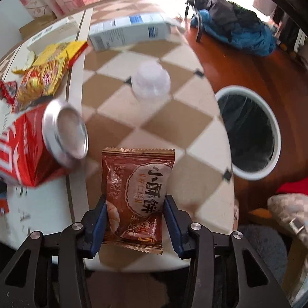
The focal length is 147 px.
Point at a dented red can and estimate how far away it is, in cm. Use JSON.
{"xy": [40, 147], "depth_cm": 9.8}
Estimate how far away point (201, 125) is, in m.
0.134
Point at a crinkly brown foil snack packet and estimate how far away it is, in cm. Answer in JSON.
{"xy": [135, 196], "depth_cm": 10.5}
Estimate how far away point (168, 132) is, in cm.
13.7
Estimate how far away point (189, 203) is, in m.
0.128
